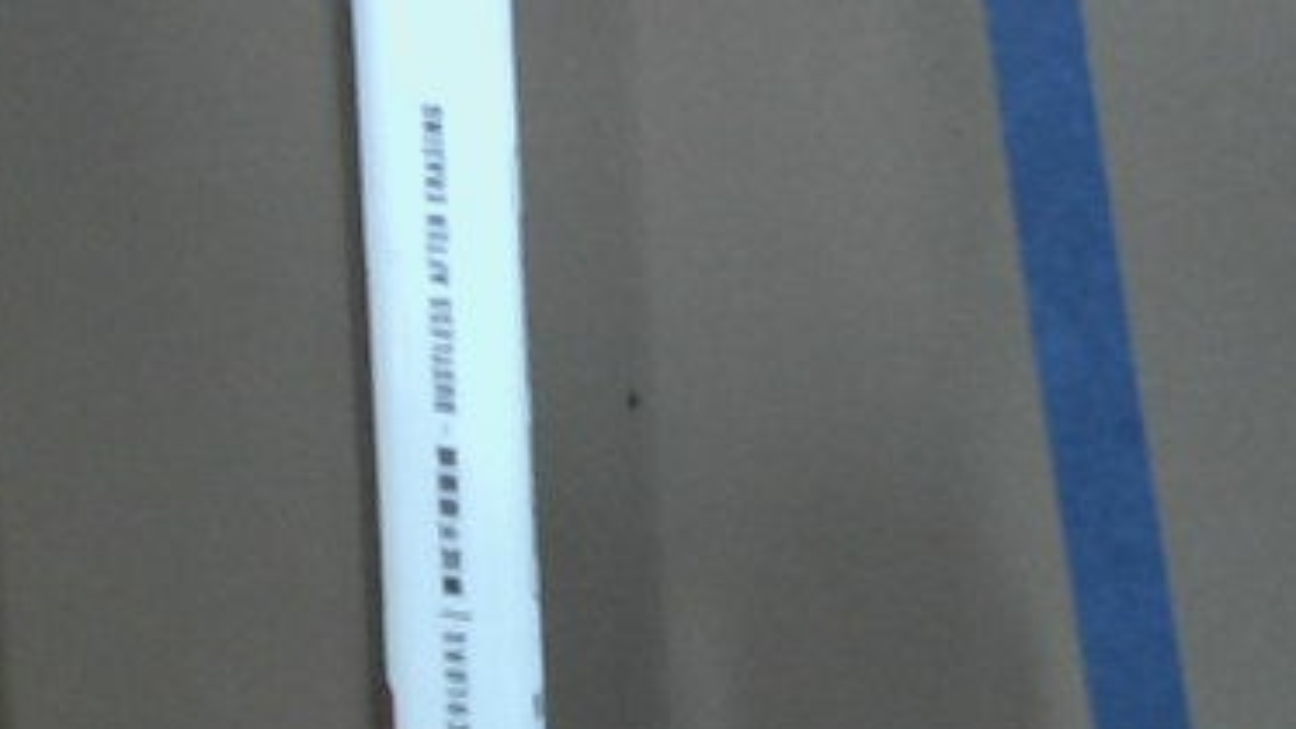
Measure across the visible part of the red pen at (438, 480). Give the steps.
Real span ≈ 1.5 cm
Edge pixels: (377, 484), (533, 476)
Span in pixels = √((533 - 377)² + (484 - 476)²) = 156 px
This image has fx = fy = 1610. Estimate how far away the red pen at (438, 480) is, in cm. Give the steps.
Distance from the camera = focal length × real span / span in pixels = 1610 × 1.5 / 156 = 15.5 cm
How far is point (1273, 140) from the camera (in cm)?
16.8
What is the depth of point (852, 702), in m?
0.167
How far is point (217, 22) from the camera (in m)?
0.167
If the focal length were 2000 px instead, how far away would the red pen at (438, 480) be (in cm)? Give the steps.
Distance from the camera = focal length × real span / span in pixels = 2000 × 1.5 / 156 = 19.2 cm
